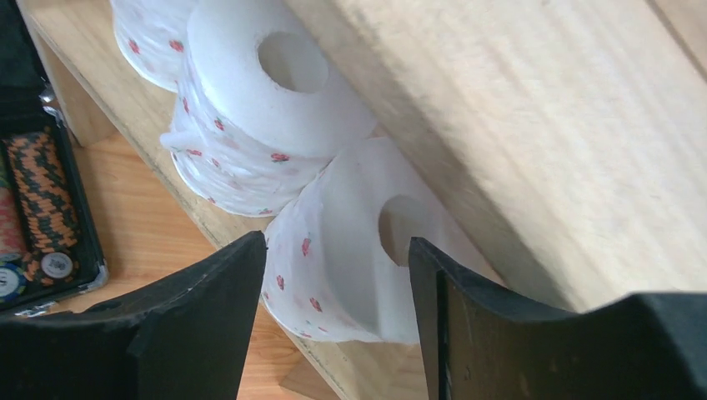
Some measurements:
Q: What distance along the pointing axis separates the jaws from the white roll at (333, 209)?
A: Approximately 2.4 centimeters.
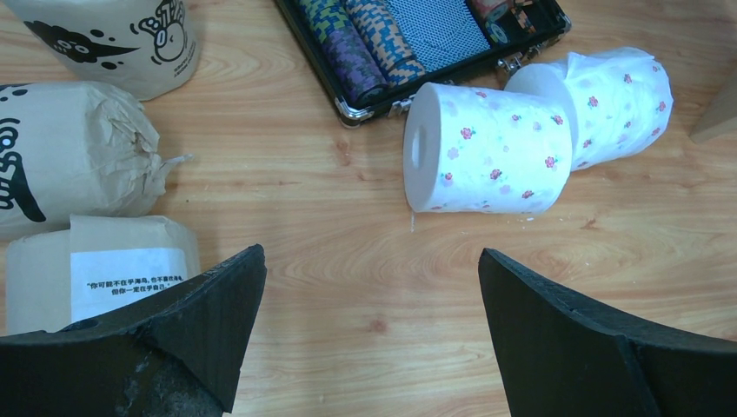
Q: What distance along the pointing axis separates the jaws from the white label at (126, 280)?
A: Approximately 2.3 centimeters.
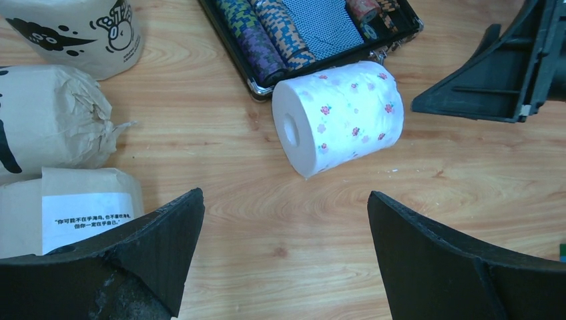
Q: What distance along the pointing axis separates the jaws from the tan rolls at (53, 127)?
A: Approximately 8.4 centimeters.
